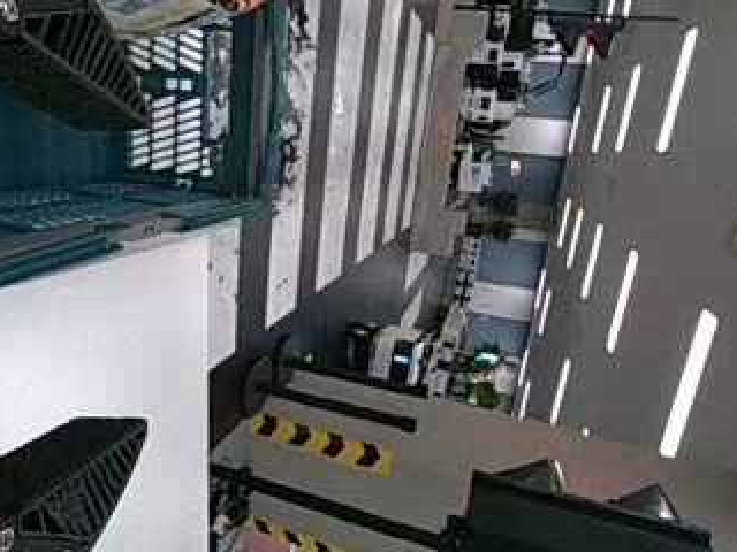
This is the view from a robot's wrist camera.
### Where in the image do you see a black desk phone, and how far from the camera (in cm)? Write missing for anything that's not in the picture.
missing

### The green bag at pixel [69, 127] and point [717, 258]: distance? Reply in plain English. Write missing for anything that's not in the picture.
missing

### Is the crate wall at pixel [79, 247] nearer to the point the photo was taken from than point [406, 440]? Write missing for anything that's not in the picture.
Yes.

